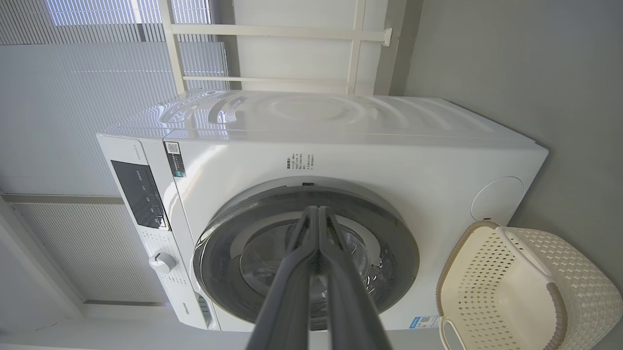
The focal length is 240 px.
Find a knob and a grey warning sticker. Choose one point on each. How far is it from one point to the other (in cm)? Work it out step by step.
Knob: at (163, 263), depth ≈ 51.1 cm
Grey warning sticker: at (302, 159), depth ≈ 40.1 cm
Offset across the image ≈ 37.2 cm
Depth offset = 51.1 - 40.1 = 11.0 cm
Distance = sqrt(offset across the image^2 + depth offset^2) = sqrt(37.2^2 + 11.0^2) = 38.8 cm
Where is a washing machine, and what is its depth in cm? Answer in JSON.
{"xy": [226, 158], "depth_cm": 39.7}
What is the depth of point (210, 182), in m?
0.419
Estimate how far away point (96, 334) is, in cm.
145.1
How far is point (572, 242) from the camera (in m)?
0.370
